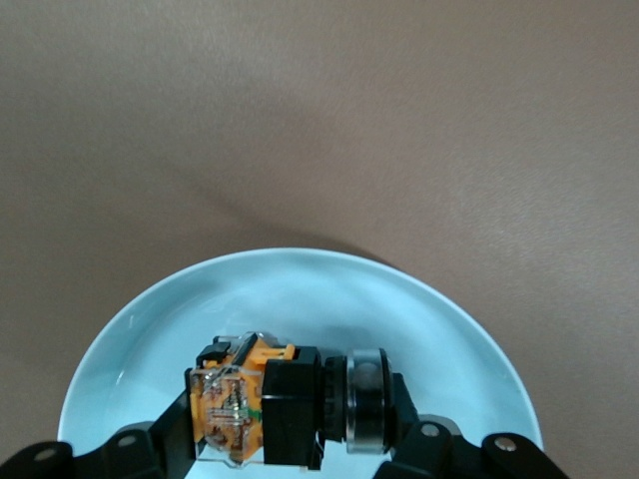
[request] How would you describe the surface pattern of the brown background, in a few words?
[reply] Plain, with no distinct pattern
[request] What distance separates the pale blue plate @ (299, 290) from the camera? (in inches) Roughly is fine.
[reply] approx. 6 inches
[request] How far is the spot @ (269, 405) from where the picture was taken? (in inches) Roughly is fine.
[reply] approx. 5 inches
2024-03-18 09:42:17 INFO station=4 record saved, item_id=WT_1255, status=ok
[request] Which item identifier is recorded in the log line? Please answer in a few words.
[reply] WT_1255
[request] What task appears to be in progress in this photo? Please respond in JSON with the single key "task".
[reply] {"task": "holding or positioning an object with a gripper over a plate"}
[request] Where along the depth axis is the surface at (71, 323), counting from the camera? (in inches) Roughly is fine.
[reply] approx. 6 inches
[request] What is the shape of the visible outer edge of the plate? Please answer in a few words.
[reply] Smoothly curved, like an arc
